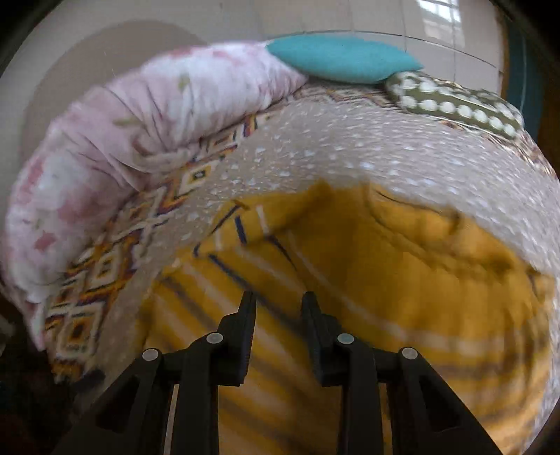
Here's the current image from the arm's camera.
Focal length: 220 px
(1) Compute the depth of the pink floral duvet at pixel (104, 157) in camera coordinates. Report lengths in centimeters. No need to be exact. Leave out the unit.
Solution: 27
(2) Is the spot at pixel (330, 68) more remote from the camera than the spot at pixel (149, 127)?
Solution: yes
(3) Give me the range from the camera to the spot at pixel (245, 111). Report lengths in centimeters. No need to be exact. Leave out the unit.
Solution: 45
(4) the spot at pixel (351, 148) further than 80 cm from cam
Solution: no
